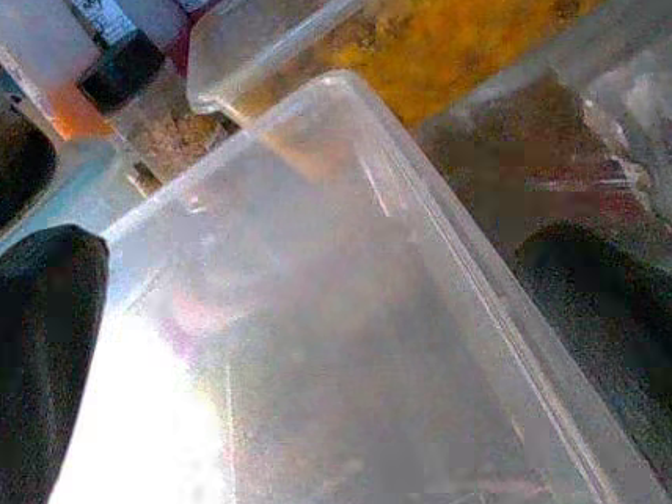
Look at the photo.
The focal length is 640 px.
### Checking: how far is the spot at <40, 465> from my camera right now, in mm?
Estimated at 69mm.

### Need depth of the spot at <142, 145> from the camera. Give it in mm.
Maybe 265mm.

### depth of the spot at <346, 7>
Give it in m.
The spot at <346, 7> sits about 0.204m away.

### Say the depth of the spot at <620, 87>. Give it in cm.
Looks like 25.5cm.

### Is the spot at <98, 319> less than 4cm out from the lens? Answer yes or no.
no

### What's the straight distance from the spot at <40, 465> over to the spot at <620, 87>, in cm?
Around 25.2cm, point to point.

